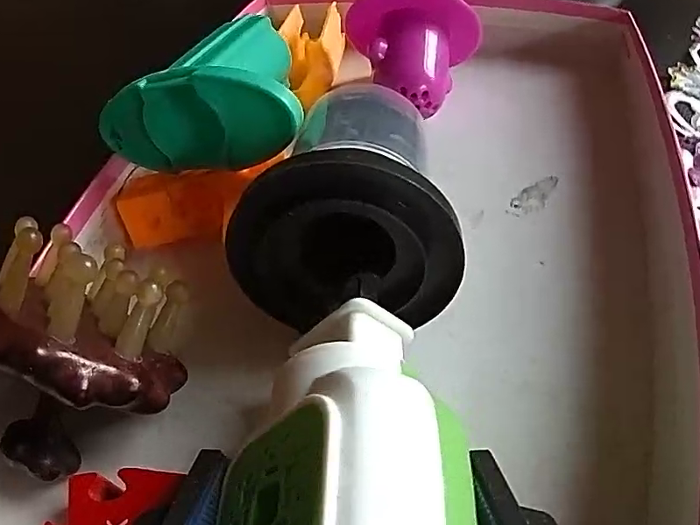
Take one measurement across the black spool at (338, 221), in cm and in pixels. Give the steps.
Real span ≈ 5.5 cm
Opposite edges: (227, 262), (436, 186)
Span in the image = √((436 - 227)² + (262 - 186)²) = 222 px
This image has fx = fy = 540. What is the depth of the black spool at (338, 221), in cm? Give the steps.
Distance = focal length × real span / span in the image = 540 × 5.5 / 222 = 13.4 cm
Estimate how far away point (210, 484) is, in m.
0.102
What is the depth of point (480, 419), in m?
0.135
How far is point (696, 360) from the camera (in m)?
0.108
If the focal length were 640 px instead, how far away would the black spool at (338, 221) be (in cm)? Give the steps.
Distance = focal length × real span / span in the image = 640 × 5.5 / 222 = 15.9 cm
